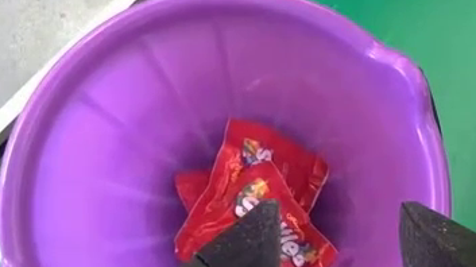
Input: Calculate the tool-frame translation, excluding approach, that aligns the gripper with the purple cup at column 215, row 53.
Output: left by 0.052 m, then up by 0.025 m
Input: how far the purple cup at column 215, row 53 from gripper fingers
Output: 0.126 m
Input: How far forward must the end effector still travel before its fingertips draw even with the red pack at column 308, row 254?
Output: 0.100 m
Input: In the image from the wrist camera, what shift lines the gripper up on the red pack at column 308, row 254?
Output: left by 0.007 m, then down by 0.078 m
